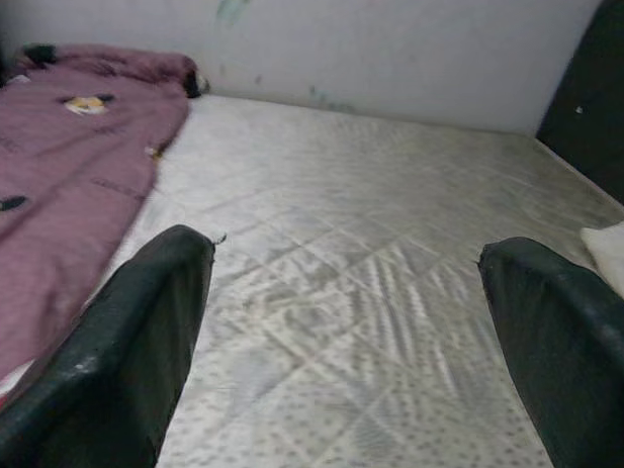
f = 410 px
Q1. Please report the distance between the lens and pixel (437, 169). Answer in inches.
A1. Maybe 45.0 inches.

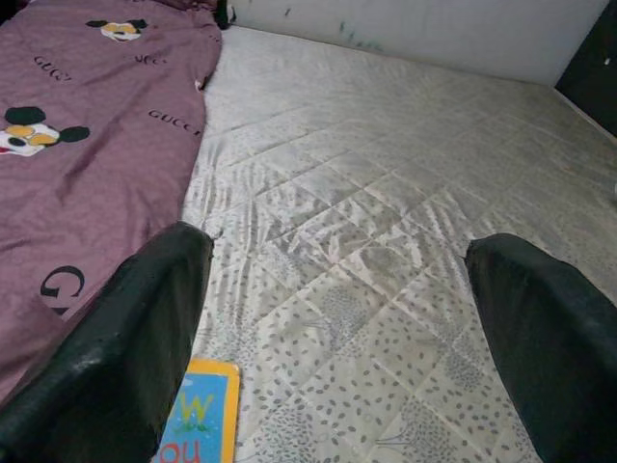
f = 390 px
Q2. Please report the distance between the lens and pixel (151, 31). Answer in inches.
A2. Maybe 39.0 inches.

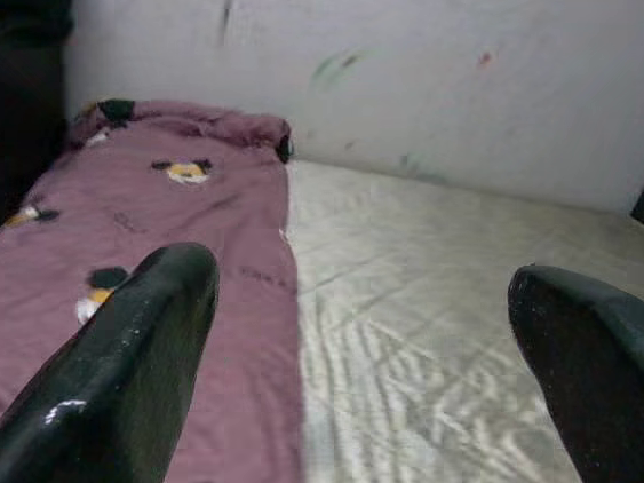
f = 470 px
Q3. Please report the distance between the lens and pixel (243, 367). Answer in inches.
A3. Maybe 22.6 inches.

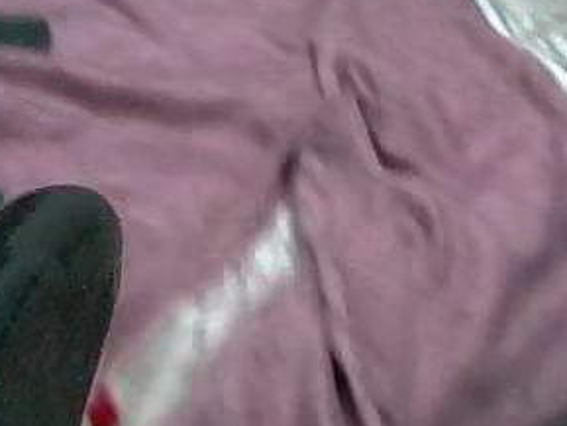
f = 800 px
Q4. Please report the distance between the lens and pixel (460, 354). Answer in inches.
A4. Maybe 10.6 inches.

